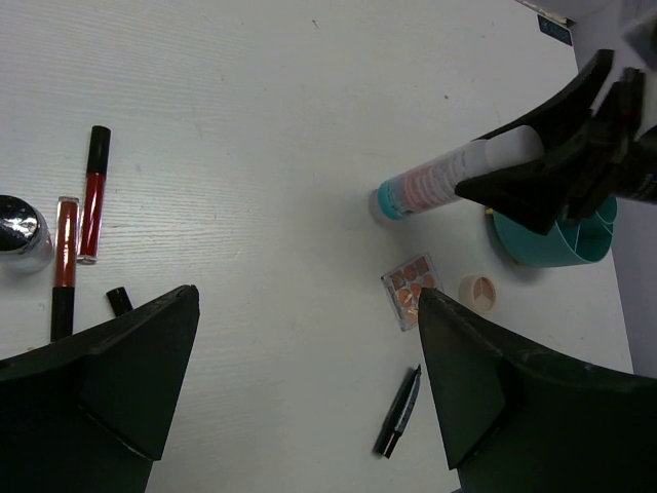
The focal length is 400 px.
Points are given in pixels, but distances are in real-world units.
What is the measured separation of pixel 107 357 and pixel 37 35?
331 millimetres

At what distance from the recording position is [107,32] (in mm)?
329

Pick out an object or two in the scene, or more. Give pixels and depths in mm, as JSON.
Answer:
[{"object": "table", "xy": [308, 301], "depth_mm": 388}, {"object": "small black cap", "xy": [120, 301], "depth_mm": 299}]

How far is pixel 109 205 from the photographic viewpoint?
312 millimetres

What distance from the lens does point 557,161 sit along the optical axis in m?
0.263

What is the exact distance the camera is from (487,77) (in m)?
0.597

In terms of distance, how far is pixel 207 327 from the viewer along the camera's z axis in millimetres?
336

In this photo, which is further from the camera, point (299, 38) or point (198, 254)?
point (299, 38)

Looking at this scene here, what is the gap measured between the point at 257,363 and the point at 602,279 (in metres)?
0.631

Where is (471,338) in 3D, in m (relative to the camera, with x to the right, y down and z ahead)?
(0.036, 0.021, 0.095)

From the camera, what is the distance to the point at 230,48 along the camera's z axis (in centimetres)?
38.6

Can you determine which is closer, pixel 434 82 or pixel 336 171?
pixel 336 171

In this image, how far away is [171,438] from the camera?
31.0 centimetres

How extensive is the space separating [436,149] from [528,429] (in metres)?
0.487

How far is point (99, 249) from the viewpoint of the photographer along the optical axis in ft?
0.994

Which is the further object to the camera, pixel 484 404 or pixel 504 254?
pixel 504 254

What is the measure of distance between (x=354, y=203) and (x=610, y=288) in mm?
546

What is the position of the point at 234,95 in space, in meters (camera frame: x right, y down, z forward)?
(-0.082, -0.147, 0.380)
